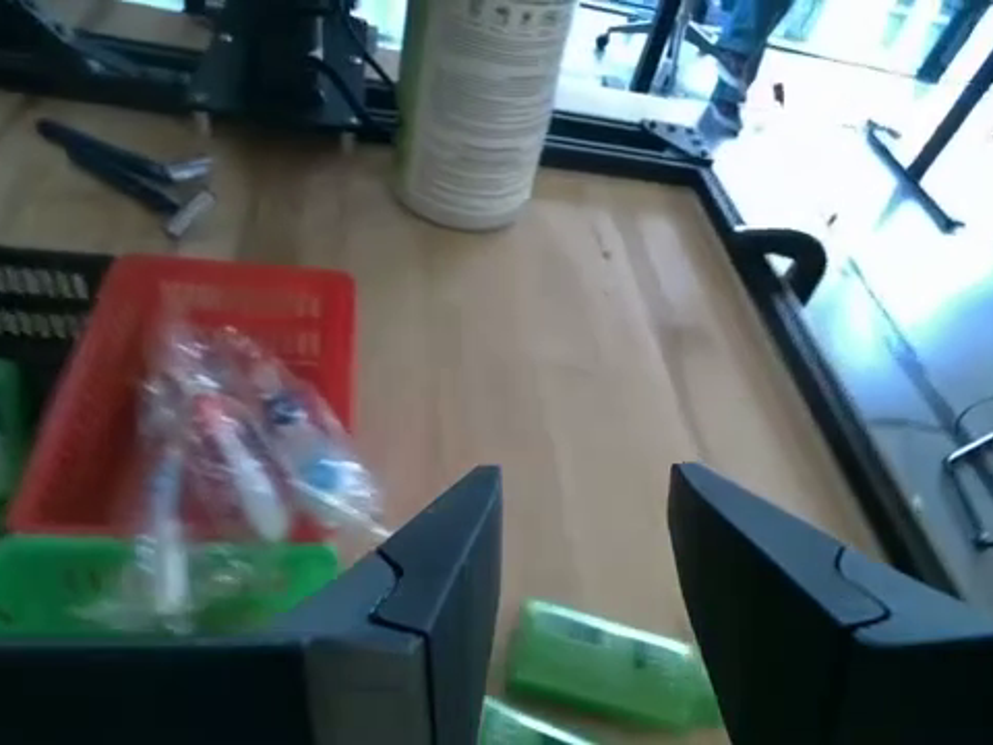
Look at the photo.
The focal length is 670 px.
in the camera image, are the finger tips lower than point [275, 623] no
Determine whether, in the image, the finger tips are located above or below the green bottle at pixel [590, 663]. above
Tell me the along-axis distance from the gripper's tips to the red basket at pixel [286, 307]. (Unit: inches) ~9.6 inches
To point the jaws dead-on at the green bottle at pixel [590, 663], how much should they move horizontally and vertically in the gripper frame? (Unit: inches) right by 0.5 inches, down by 6.0 inches
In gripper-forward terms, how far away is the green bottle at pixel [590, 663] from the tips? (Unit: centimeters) ~11.9 centimeters
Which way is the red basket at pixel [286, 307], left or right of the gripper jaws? left
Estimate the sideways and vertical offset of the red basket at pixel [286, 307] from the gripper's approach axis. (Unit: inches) left by 5.5 inches, down by 1.4 inches
